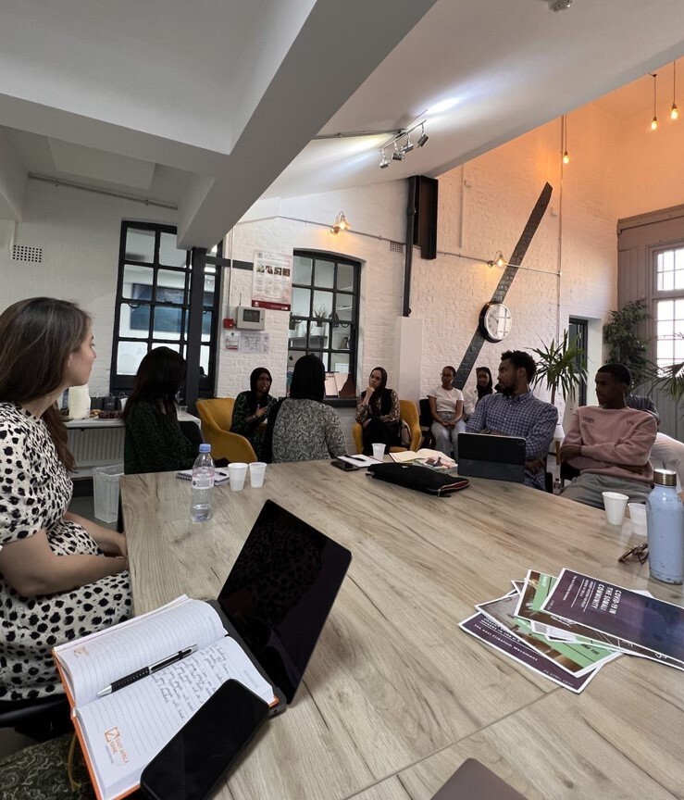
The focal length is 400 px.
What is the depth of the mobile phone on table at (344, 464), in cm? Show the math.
Edge pixels: (332, 460), (356, 471)
Real span ~ 13.3 cm
Span in pixels = sqrt((356 - 332)**2 + (471 - 460)**2) = 26 px
Distance = focal length * real span / span in pixels = 400 * 13.3 / 26 = 204.6 cm
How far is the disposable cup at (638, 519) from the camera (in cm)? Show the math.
Edge pixels: (636, 503), (638, 536)
Real span ~ 10.4 cm
Span in pixels = sqrt((638 - 636)**2 + (536 - 503)**2) = 33 px
Distance = focal length * real span / span in pixels = 400 * 10.4 / 33 = 126.1 cm
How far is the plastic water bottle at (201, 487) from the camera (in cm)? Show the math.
Edge pixels: (203, 443), (201, 522)
Real span ~ 27.0 cm
Span in pixels = sqrt((203 - 201)**2 + (522 - 443)**2) = 79 px
Distance = focal length * real span / span in pixels = 400 * 27.0 / 79 = 136.7 cm
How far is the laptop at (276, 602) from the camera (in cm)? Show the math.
Edge pixels: (346, 548), (279, 703)
Real span ~ 29.5 cm
Span in pixels = sqrt((346 - 279)**2 + (703 - 548)**2) = 169 px
Distance = focal length * real span / span in pixels = 400 * 29.5 / 169 = 69.8 cm
